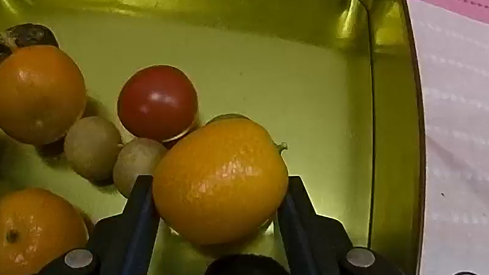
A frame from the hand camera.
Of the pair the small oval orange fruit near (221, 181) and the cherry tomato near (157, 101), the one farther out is the cherry tomato.
